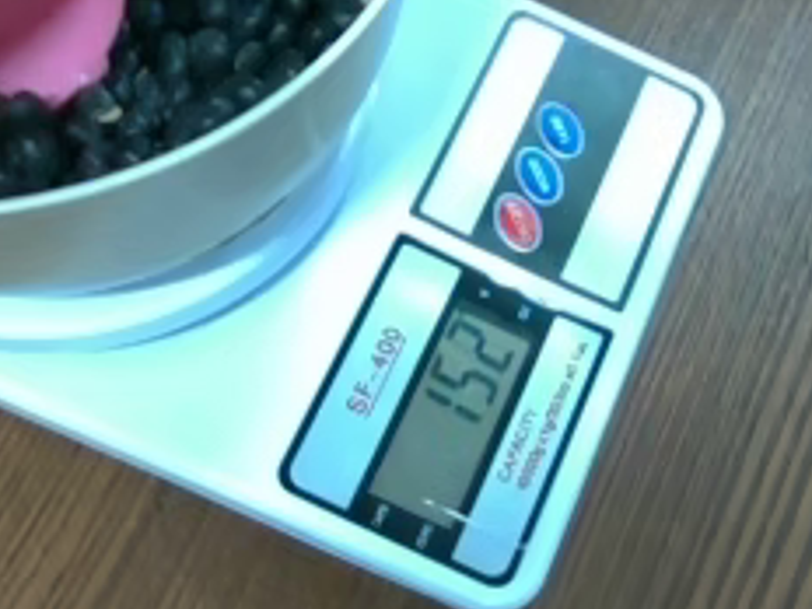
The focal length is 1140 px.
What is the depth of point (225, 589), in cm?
26.1
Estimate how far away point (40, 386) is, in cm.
25.2
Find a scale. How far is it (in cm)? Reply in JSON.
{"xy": [365, 372], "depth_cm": 25.7}
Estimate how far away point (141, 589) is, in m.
0.260
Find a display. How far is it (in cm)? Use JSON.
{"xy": [435, 456], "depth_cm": 25.4}
